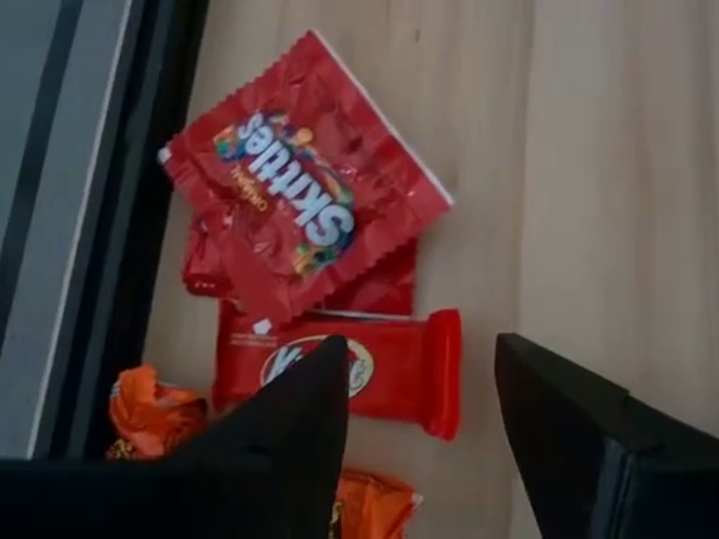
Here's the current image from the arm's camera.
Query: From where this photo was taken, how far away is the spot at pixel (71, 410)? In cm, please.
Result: 15.9 cm
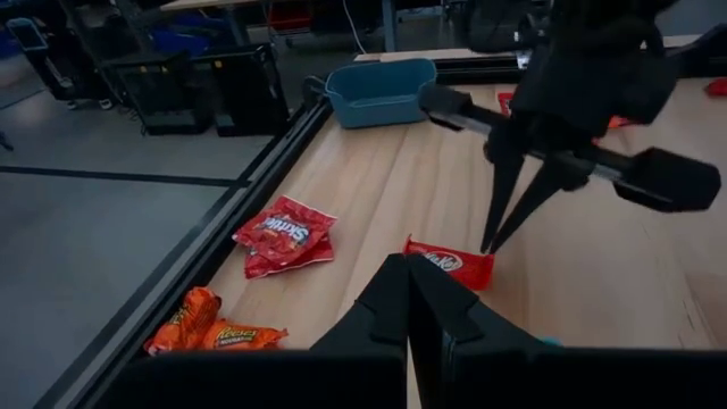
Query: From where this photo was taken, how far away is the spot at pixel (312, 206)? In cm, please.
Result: 40.9 cm
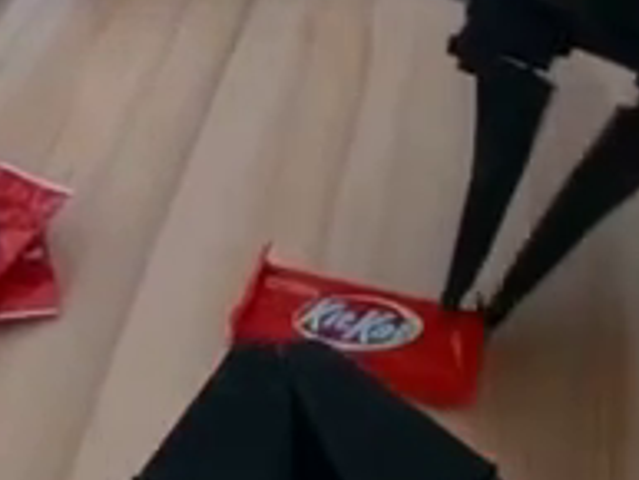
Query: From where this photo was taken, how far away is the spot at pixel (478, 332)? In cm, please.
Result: 31.3 cm
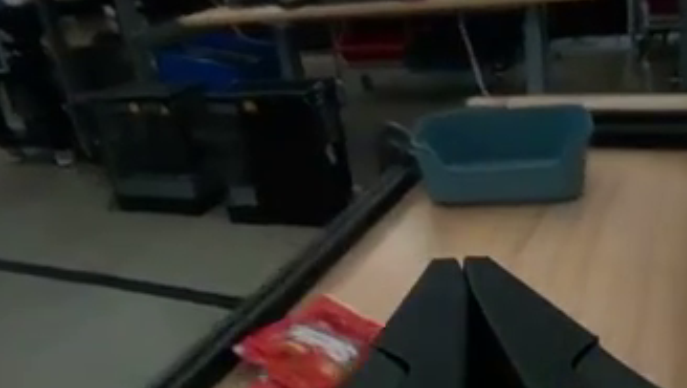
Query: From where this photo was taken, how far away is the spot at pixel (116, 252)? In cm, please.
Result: 276.5 cm
